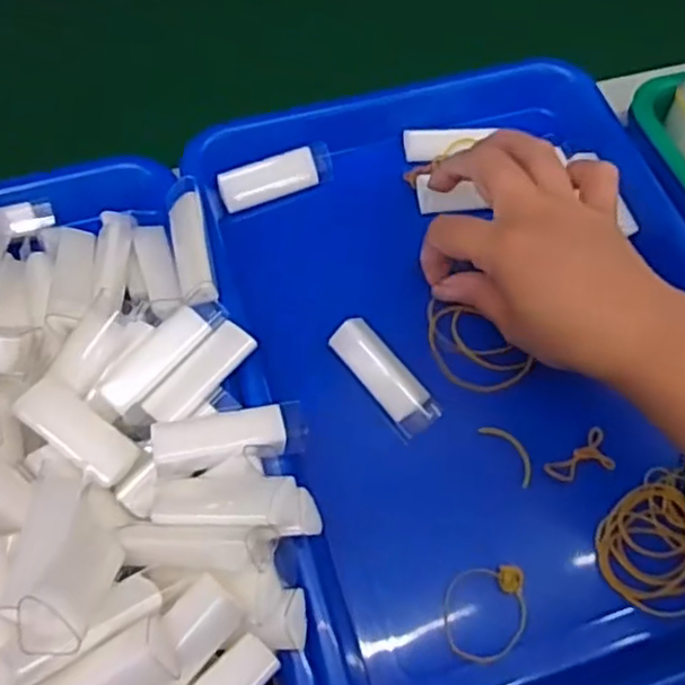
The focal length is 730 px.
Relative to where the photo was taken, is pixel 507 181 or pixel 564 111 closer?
pixel 507 181

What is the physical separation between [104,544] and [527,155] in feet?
0.857

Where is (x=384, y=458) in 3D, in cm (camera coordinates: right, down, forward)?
(2.0, 5.6, 35.2)

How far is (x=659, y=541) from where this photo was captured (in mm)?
340

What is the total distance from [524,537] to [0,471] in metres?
0.228

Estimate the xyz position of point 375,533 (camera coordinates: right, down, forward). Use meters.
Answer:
(0.015, 0.087, 0.335)

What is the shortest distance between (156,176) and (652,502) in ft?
0.977

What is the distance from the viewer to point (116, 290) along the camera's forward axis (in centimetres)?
35.8

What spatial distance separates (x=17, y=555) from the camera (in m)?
0.264

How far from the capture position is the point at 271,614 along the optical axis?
0.276 metres

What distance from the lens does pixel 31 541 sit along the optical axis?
0.271m

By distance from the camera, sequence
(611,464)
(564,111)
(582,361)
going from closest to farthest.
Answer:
(582,361) < (611,464) < (564,111)

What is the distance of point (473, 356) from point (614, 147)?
0.157 m

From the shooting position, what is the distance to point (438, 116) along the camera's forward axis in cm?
44.1

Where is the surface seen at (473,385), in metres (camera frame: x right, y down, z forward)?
(0.066, 0.022, 0.372)

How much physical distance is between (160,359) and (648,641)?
0.801 ft

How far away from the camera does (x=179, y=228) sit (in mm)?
362

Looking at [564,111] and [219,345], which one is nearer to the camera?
[219,345]

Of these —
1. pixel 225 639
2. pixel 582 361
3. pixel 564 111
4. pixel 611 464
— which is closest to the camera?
pixel 225 639

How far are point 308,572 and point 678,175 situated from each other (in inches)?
11.55

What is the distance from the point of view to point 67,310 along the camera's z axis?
0.335m

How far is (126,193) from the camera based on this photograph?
1.284ft

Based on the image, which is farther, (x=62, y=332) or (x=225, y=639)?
(x=62, y=332)
